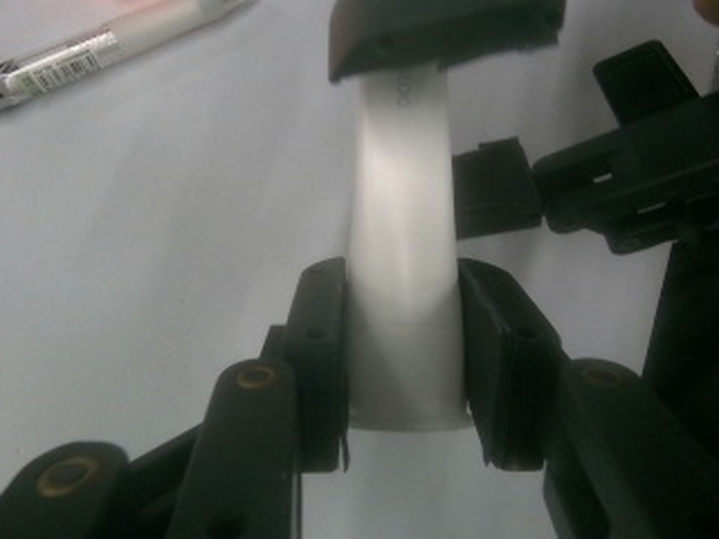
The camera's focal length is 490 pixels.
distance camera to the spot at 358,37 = 7.3 cm.
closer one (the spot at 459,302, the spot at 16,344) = The spot at 459,302.
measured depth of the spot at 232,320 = 15.9 cm.
